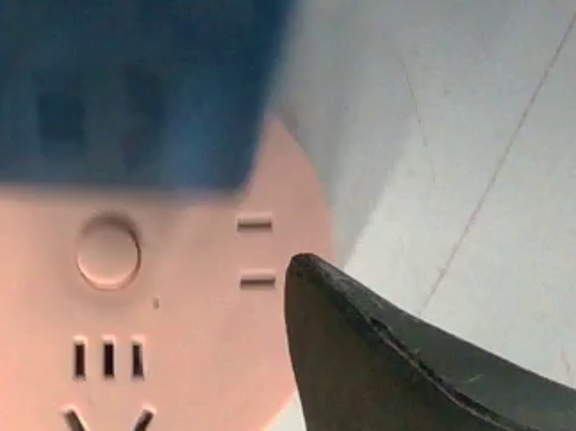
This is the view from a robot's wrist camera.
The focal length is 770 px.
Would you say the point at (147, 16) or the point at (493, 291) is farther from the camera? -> The point at (493, 291).
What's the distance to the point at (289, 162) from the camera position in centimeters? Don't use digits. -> Nineteen centimetres.
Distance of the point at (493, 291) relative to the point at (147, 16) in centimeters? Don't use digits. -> Fifteen centimetres.
